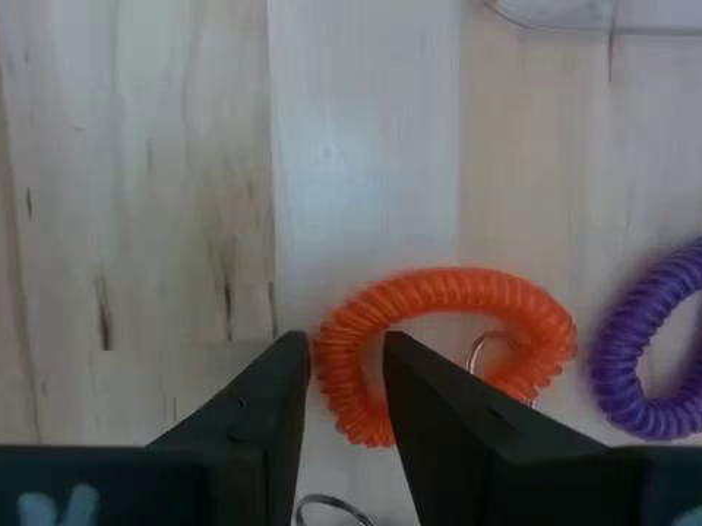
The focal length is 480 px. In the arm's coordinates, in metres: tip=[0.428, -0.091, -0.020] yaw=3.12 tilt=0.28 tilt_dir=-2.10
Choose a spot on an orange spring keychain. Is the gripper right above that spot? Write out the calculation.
Orange spring keychain: at (443, 294)
Where the gripper would land: (345, 346)
Gap right in the image ~ 0.017 m
Gap up in the image ~ 0.014 m
Image right, in the arm's axes = (cos(yaw), sin(yaw)) = (cos(3.12), sin(3.12)) = (-1.000, 0.022)
Image up, in the arm's axes = (-sin(yaw), cos(yaw)) = (-0.022, -1.000)
Move = gap right * image right + gap up * image up = 0.017 * (-1.000, 0.022) + 0.014 * (-0.022, -1.000) = (-0.017, -0.014) m
Goal = tip + move = (0.428, -0.091) + (-0.017, -0.014) = (0.411, -0.105) m
Distance to move = sqrt((-0.017)**2 + (-0.014)**2) = 0.022 m
Lined up (within 0.02 m)? 0.022 >= 0.02, so no
